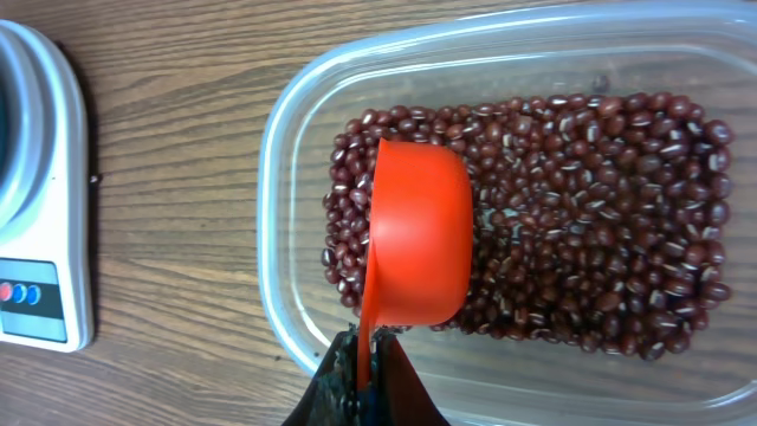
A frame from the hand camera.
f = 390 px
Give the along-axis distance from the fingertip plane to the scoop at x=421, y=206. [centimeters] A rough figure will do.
Approximately 3 cm.

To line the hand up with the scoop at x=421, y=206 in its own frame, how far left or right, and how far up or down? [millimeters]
Shift 13 mm right and 26 mm up.

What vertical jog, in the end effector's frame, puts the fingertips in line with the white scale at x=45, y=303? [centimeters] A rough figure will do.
The gripper should go 9 cm down.

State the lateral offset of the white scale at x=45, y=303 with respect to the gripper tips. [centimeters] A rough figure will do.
Looks like 22 cm left.

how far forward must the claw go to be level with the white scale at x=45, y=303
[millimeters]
Around 129 mm to go.

